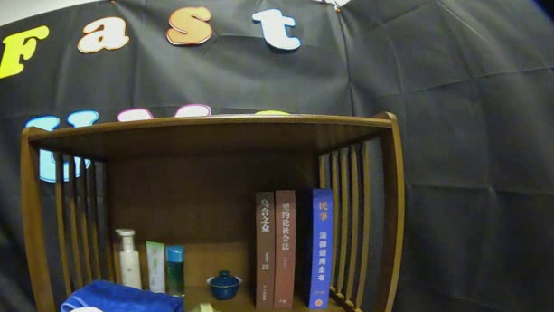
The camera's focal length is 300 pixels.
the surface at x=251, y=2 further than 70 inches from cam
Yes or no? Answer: No.
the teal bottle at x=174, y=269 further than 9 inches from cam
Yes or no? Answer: Yes.
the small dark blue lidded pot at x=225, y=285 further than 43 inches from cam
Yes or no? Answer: No.
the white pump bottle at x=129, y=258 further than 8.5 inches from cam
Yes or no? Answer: Yes.
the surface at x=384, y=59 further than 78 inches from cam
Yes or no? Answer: No.
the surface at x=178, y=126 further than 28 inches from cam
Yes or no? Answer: No.
